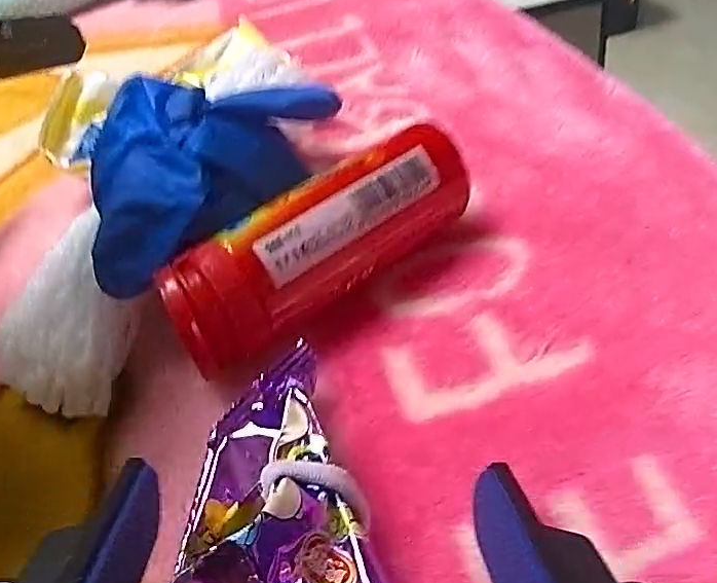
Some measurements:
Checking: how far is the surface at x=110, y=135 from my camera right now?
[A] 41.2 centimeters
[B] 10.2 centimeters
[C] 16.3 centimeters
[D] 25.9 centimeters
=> [C] 16.3 centimeters
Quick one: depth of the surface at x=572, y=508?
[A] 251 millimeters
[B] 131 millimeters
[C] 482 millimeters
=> [B] 131 millimeters
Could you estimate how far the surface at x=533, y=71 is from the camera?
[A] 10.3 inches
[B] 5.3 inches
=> [A] 10.3 inches
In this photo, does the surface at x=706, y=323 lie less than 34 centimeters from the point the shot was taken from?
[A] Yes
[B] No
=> [A] Yes
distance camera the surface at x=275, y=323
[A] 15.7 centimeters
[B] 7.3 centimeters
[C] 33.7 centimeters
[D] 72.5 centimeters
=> [A] 15.7 centimeters
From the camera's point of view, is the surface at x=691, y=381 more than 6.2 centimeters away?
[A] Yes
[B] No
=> [A] Yes
